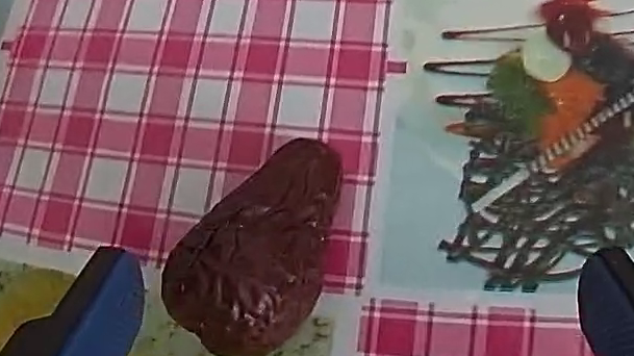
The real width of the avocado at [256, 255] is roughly 1.2 inches.
